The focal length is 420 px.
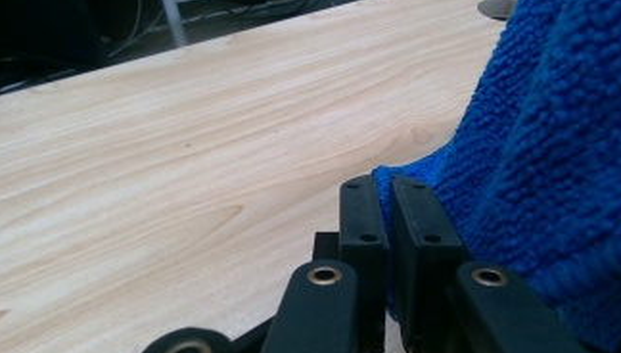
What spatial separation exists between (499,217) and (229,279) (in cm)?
11.2

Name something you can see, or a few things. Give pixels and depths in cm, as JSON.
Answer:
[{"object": "cloth", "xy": [604, 131], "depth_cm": 8.8}]

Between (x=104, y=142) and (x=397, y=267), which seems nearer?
(x=397, y=267)

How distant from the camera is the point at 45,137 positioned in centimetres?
25.0

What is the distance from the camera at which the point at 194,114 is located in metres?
0.26

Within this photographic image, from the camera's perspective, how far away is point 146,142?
240 mm

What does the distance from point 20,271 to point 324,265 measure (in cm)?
16.7

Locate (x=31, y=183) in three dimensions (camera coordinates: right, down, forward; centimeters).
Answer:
(-14.1, 0.4, 22.1)

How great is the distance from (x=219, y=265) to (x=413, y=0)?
0.30 m

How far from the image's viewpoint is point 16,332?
16.1 centimetres

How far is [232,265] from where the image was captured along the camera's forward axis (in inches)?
6.91

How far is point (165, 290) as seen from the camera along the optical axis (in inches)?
6.66

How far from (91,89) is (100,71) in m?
0.02

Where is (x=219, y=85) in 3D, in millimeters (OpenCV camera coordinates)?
(-59, -59, 278)

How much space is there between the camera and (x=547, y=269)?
3.43 inches

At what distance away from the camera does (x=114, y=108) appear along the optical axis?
0.27 m

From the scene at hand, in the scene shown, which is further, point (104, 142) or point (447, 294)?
point (104, 142)

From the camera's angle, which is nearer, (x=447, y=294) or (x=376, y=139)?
(x=447, y=294)
